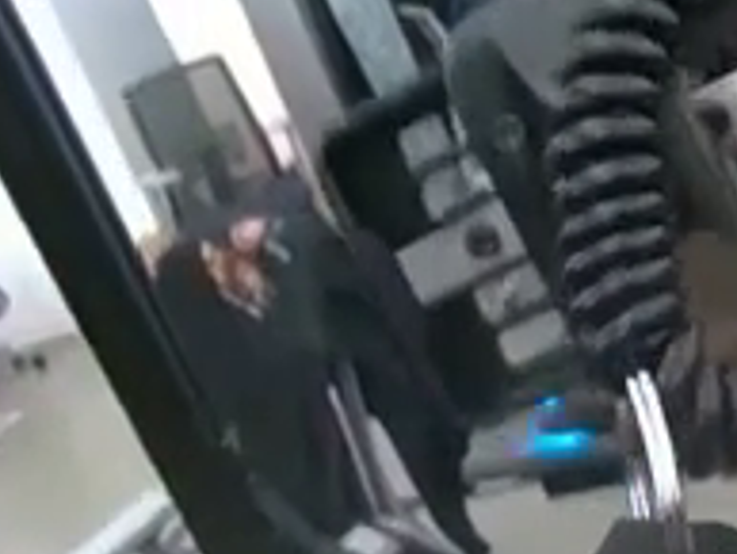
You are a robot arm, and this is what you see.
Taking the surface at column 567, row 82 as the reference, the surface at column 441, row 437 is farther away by 167.5 cm.
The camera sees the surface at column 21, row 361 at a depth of 558.0 cm.
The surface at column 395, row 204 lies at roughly 20.4 cm from the camera.
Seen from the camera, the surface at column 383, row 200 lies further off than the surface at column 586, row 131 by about 3.9 cm.
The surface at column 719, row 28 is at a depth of 16.7 cm.
